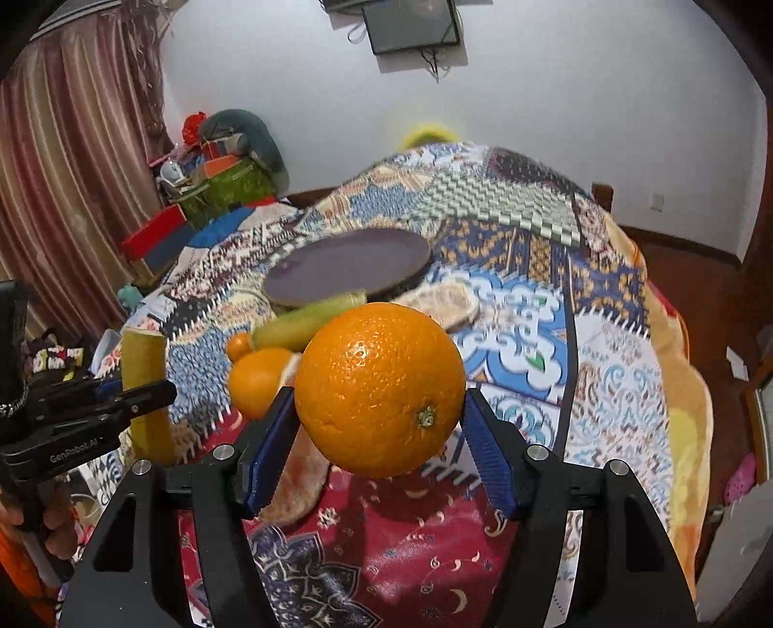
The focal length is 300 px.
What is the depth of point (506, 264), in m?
0.284
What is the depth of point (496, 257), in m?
0.296
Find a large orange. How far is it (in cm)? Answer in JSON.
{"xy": [379, 378], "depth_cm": 9.1}
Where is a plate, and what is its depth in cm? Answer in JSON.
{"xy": [371, 260], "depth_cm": 33.7}
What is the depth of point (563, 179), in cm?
45.9
